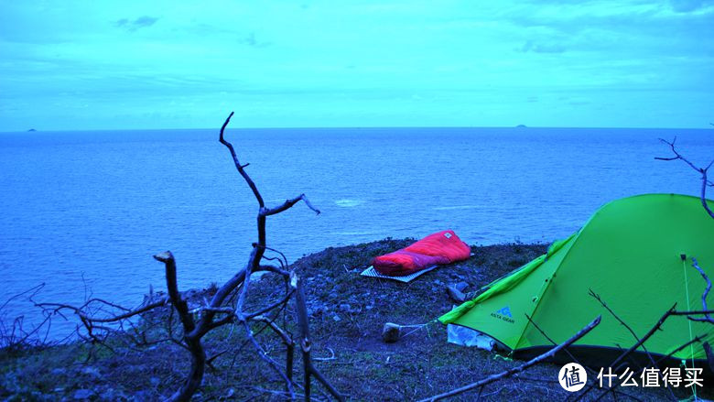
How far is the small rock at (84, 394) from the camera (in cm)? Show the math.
Edge pixels: (73, 395), (94, 394)
Real span ~ 19.1 cm
Span in the image = sqrt((94 - 73)**2 + (395 - 394)**2) = 21 px
Focal length ~ 540 px
Distance = focal length * real span / span in the image = 540 * 19.1 / 21 = 491.1 cm
